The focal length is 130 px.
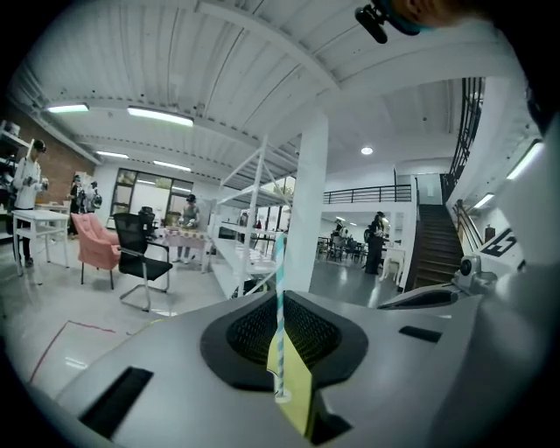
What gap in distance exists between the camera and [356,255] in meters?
5.079

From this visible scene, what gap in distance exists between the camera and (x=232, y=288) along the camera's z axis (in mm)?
1694

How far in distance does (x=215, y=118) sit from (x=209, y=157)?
1912 mm

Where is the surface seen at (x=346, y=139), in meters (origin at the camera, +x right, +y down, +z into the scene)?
(2.878, -3.611, 4.595)

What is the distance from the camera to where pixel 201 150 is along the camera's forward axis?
10.346 feet

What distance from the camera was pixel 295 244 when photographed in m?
1.316

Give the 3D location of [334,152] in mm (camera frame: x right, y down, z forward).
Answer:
(2764, -3577, 5700)

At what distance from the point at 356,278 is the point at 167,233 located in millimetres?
3826

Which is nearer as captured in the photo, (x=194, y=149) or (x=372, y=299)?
(x=372, y=299)

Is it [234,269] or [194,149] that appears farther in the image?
[194,149]

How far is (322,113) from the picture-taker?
1.354 metres

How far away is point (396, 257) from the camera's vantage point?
2.181 m

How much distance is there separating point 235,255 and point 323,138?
1906 millimetres

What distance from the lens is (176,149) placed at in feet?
9.810

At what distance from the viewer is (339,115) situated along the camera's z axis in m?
3.438

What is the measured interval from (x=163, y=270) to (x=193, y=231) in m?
1.229

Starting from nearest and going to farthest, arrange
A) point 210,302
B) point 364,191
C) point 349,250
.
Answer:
point 210,302
point 349,250
point 364,191

